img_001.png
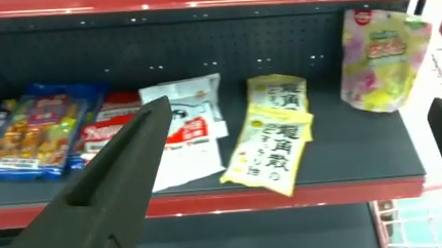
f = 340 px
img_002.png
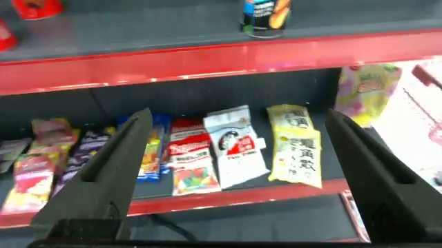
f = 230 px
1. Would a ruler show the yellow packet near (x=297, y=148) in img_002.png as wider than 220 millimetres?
no
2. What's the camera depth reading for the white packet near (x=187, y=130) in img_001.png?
around 652 millimetres
